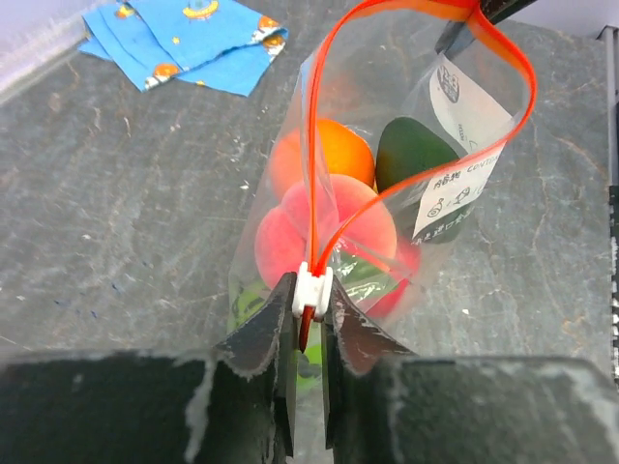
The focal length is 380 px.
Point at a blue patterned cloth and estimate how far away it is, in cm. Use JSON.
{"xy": [220, 45], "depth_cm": 53.1}
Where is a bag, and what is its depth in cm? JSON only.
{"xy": [392, 145], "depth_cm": 26.0}
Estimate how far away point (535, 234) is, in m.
0.382
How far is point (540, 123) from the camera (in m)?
0.480
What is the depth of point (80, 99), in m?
0.467
